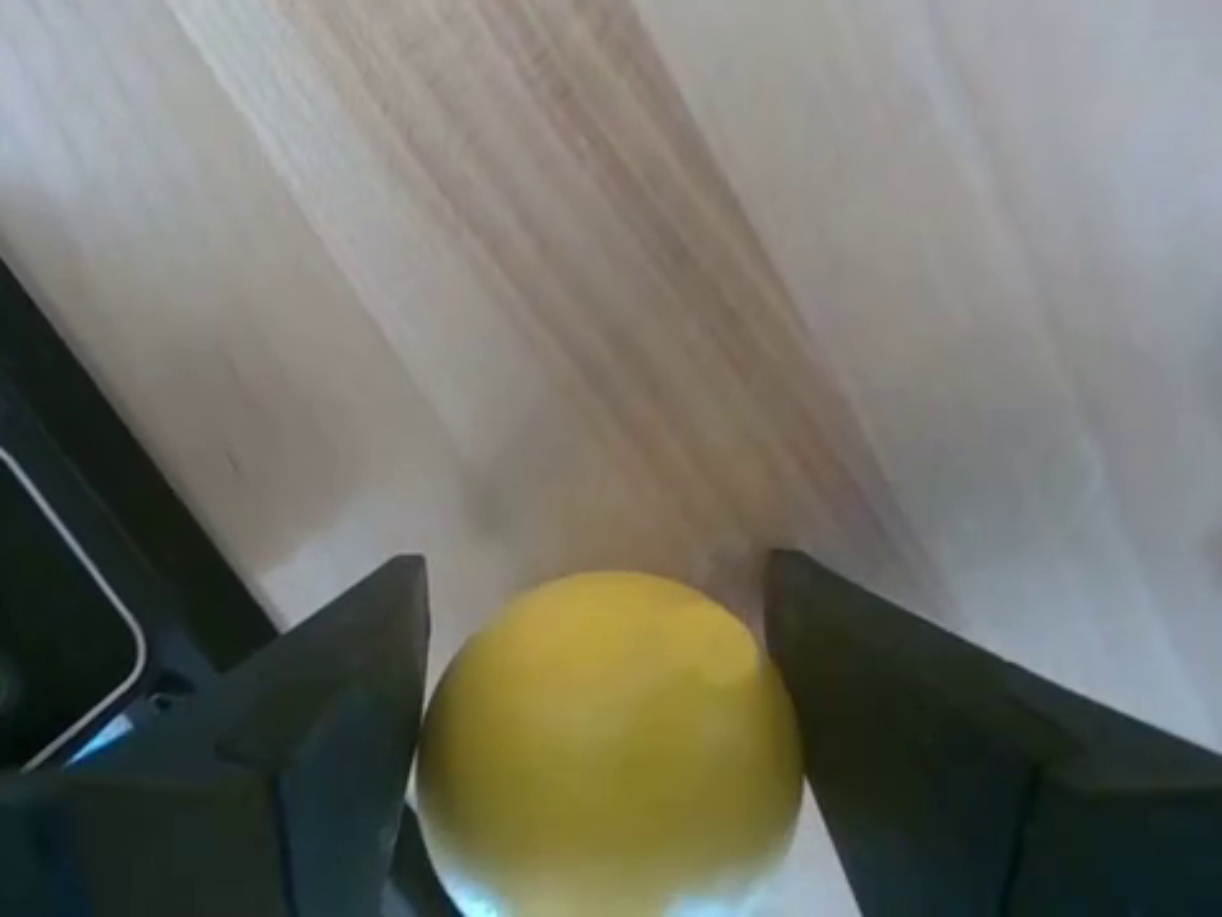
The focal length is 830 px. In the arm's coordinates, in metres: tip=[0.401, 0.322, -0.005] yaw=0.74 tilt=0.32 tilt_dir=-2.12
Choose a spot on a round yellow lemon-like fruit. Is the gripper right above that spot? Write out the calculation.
Round yellow lemon-like fruit: pixel (612, 739)
Going straight down, the gripper lands at: (622, 601)
Offset right in the image ~ 0.005 m
Offset up in the image ~ 0.001 m
Image right, in the arm's axes = (cos(yaw), sin(yaw)) = (cos(0.74), sin(0.74)) = (0.738, 0.674)
Image up, in the arm's axes = (-sin(yaw), cos(yaw)) = (-0.674, 0.738)
Move = offset right * image right + offset up * image up = 0.005 * (0.738, 0.674) + 0.001 * (-0.674, 0.738) = (0.003, 0.004) m
Target = tip + move = (0.401, 0.322) + (0.003, 0.004) = (0.404, 0.326) m
Distance to move = sqrt(0.003**2 + 0.004**2) = 0.005 m
Lined up (within 0.02 m)? 0.005 < 0.02, so yes
